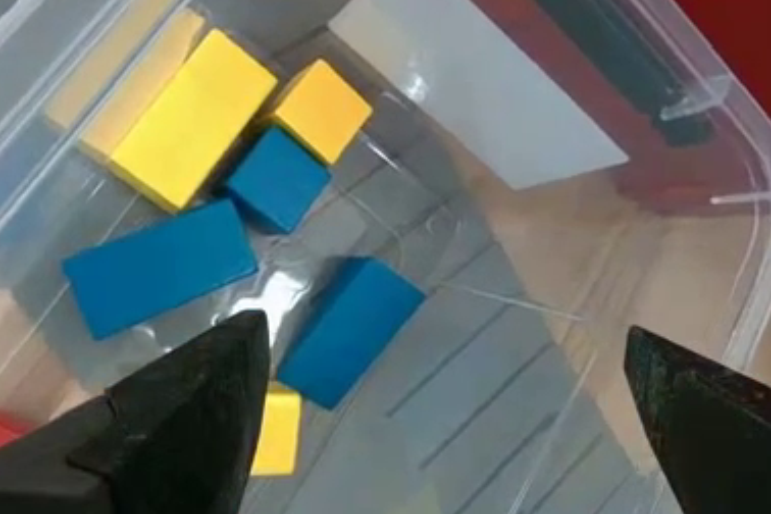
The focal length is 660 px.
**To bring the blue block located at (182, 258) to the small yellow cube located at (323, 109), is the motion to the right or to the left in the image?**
right

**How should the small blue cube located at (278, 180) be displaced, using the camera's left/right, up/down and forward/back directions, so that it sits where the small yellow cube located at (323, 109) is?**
right by 0.016 m, up by 0.030 m, forward by 0.012 m

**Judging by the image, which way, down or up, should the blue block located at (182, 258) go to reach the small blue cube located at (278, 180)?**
up

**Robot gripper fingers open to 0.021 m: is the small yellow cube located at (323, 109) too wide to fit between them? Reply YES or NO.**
YES

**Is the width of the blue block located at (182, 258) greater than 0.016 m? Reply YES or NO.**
YES

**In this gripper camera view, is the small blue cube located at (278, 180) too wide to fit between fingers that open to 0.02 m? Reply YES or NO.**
YES

